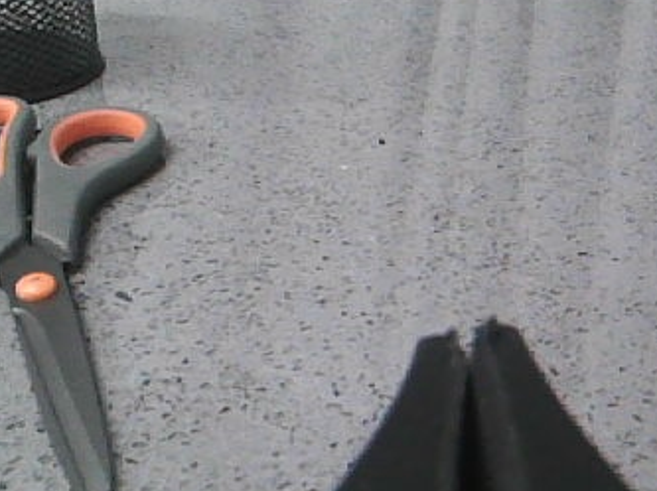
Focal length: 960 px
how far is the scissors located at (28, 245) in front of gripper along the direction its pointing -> 0.15 metres
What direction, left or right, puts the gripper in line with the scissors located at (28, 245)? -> left
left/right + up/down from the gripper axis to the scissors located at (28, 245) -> left 0.13 metres; down 0.05 metres
